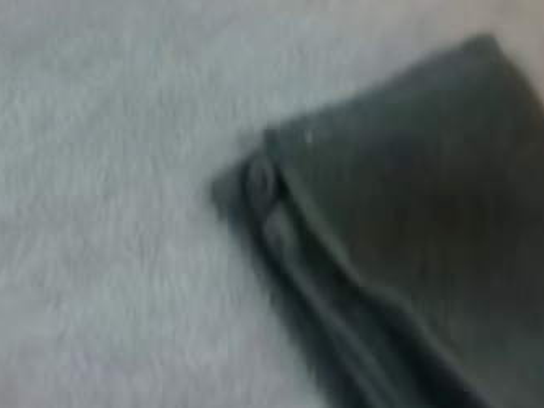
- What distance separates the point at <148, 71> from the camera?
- It's about 35.8 cm away.
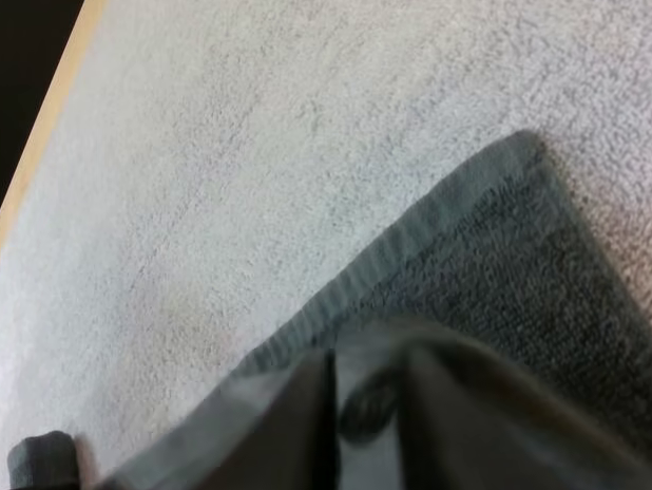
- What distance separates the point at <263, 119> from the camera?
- It's about 27.4 cm away.
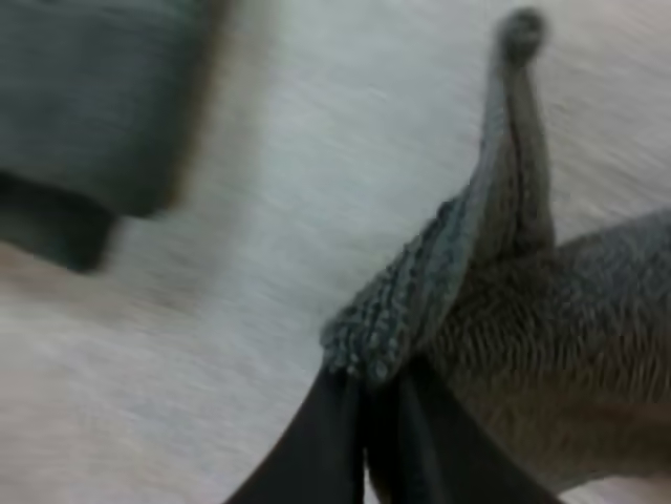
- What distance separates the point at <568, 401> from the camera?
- It's about 24.1 cm away.
